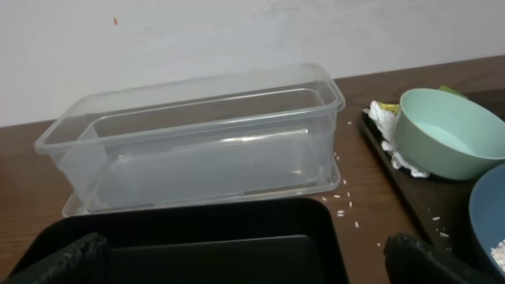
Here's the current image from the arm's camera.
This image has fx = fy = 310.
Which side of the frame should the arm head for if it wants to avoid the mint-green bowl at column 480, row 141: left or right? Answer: Left.
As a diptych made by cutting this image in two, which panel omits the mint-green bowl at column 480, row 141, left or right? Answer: Left.
